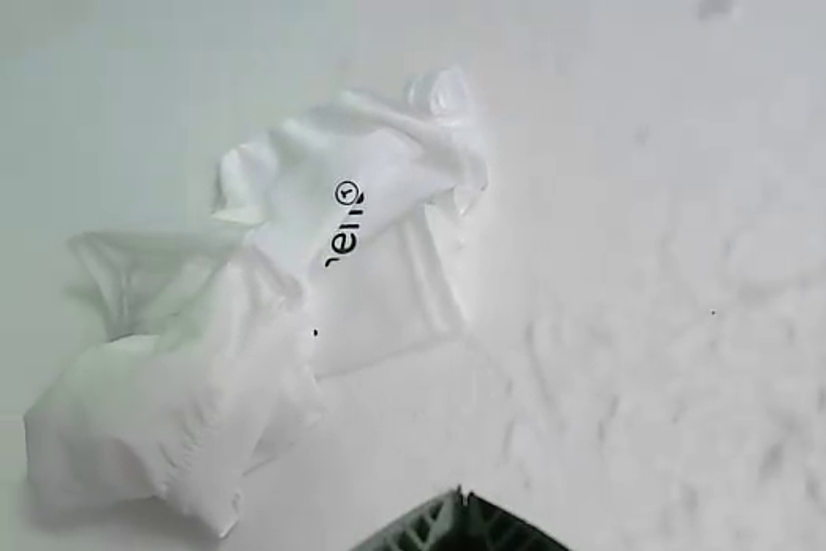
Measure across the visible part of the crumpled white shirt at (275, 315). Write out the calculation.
Physical size ≈ 22.8 cm
Edge pixels: (27, 456), (479, 200)
Size in the image = √((479 − 27)² + (456 − 200)²) = 519 px
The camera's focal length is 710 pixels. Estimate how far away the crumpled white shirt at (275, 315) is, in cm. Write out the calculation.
Depth = focal length × physical size / size in the image = 710 × 22.8 / 519 = 31.2 cm
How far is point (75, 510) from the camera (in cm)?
33.8
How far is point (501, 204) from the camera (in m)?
0.349
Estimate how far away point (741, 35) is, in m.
0.355
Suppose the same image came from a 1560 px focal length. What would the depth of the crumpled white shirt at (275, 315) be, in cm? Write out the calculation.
Depth = focal length × physical size / size in the image = 1560 × 22.8 / 519 = 68.5 cm
